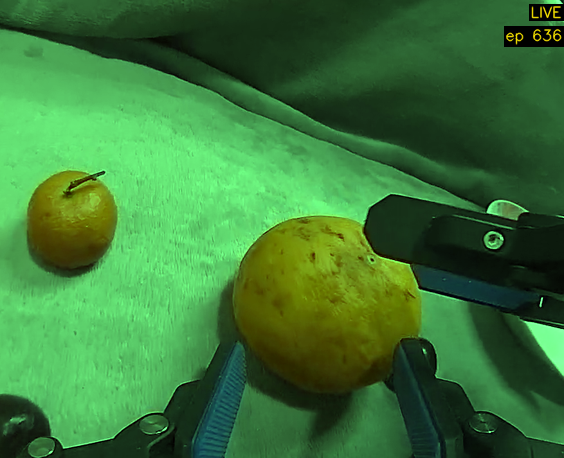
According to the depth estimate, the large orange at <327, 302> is 121 millimeters from the camera.
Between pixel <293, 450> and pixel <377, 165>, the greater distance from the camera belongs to pixel <377, 165>.
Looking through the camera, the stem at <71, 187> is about 127 millimeters away.
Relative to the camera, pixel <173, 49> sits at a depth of 240 millimeters.
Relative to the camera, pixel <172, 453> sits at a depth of 74 millimeters.
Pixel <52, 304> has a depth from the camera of 127 millimeters.
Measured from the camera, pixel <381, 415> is 158 millimeters away.
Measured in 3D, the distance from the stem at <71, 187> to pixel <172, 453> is 97 millimeters.
